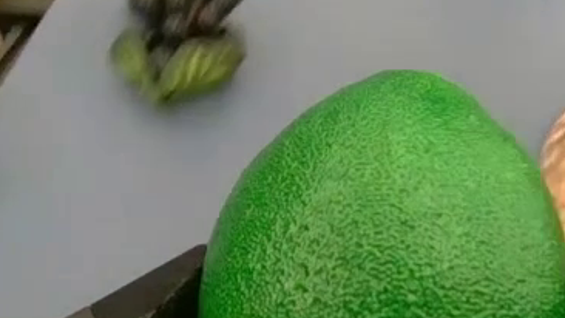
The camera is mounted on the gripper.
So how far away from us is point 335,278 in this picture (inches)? about 2.7 inches
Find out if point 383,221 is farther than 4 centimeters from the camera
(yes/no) yes
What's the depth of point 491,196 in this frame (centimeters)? about 7.3 centimeters
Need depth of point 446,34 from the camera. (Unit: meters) about 0.403 meters
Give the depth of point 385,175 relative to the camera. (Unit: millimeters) about 73 millimeters
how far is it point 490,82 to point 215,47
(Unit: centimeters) about 20.9 centimeters
